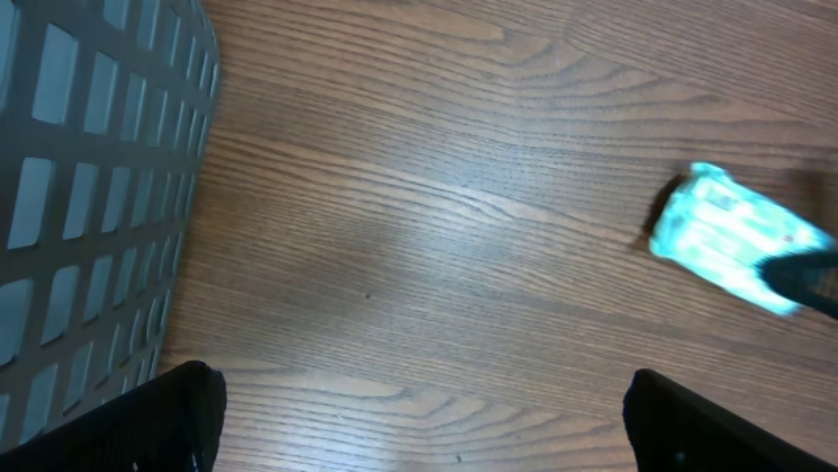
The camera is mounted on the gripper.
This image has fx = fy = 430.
Q: right shift needed to reach the teal packet? Reply YES or NO.
A: YES
Q: Going 300 mm along the direction the fingers point: short of the teal packet still? Reply YES or NO.
A: NO
